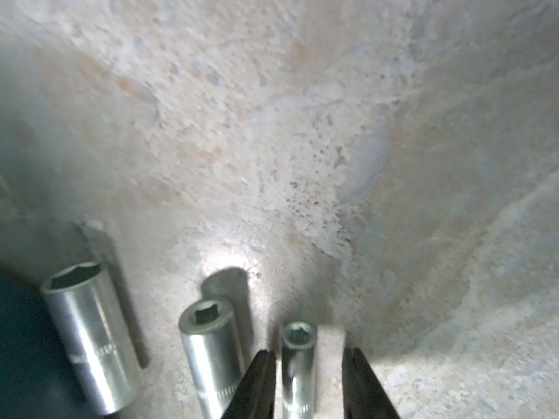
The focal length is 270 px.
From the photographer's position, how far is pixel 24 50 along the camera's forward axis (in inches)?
2.95

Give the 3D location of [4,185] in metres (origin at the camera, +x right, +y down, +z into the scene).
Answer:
(-0.083, -0.007, 0.089)

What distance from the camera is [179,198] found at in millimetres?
83

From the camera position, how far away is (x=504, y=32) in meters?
0.059

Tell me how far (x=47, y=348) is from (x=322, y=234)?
0.302ft

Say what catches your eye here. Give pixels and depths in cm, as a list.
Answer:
- slim socket (298, 384): 8.6 cm

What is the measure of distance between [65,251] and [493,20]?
0.136 meters

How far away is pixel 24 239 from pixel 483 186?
0.142 metres

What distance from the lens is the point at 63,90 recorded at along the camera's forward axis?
0.077 m

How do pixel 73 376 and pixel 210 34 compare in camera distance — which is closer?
pixel 210 34

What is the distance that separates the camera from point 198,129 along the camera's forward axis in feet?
0.247

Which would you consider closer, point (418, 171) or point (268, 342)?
point (418, 171)

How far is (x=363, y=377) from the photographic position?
0.075 meters

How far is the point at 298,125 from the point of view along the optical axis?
0.235ft

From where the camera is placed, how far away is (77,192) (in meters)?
0.086

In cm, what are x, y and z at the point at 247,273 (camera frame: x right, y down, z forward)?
(-1.0, 1.9, 8.8)
